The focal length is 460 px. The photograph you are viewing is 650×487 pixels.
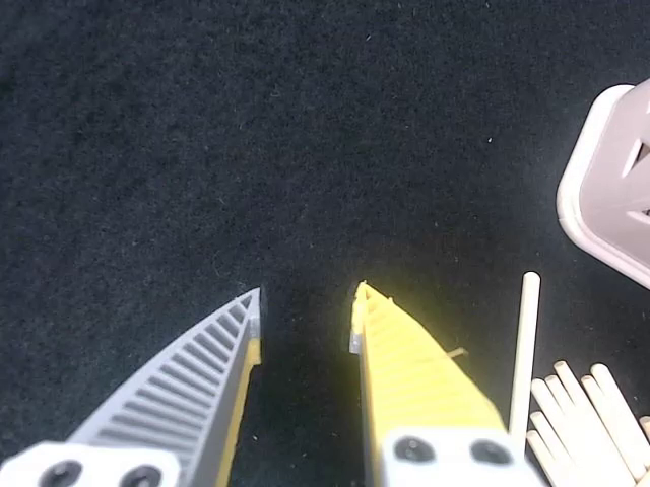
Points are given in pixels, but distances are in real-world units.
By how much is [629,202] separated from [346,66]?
103 millimetres

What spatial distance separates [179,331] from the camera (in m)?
0.144

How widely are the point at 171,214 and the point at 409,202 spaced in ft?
0.267

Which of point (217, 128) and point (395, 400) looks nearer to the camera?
point (395, 400)

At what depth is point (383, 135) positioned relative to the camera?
16.5 cm

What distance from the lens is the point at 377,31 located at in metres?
0.170

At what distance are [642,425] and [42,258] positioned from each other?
214 mm

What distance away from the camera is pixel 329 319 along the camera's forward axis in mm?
153

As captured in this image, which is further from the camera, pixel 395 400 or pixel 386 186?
pixel 386 186

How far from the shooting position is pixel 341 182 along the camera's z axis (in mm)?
160

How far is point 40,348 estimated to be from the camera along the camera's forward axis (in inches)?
5.42

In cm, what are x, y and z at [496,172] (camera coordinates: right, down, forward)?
(6.7, -2.4, 17.1)

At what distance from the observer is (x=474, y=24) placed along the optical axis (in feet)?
0.584

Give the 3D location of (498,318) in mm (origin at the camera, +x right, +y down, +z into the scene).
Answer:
(65, 29, 163)

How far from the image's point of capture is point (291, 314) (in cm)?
15.1

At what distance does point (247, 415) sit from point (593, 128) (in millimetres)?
162

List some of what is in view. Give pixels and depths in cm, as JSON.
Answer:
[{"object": "basket", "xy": [609, 193], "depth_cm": 15.4}]
